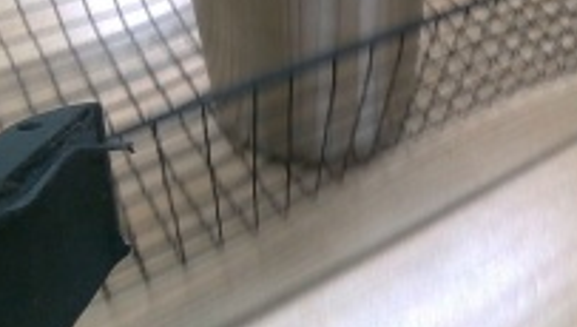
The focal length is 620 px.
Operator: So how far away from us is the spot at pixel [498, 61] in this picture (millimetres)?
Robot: 287 millimetres
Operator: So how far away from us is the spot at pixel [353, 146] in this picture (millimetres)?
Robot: 244 millimetres
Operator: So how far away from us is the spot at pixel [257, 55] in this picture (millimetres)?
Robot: 211 millimetres
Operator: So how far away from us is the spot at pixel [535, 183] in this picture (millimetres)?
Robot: 242 millimetres
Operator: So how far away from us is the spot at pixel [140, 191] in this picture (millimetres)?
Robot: 245 millimetres
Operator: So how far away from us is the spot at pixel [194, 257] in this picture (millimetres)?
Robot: 228 millimetres
